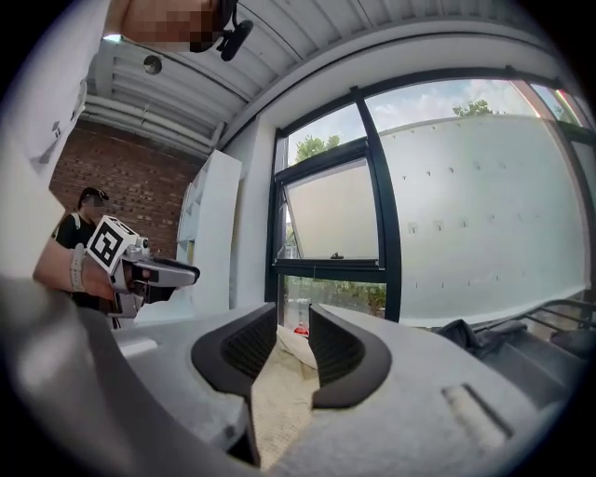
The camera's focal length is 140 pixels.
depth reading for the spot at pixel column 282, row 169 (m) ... 1.37
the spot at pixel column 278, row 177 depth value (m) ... 1.26
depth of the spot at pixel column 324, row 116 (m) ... 1.13
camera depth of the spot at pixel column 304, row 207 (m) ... 1.23
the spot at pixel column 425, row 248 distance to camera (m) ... 0.60
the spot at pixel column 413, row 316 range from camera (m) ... 0.58
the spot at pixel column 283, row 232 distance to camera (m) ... 1.29
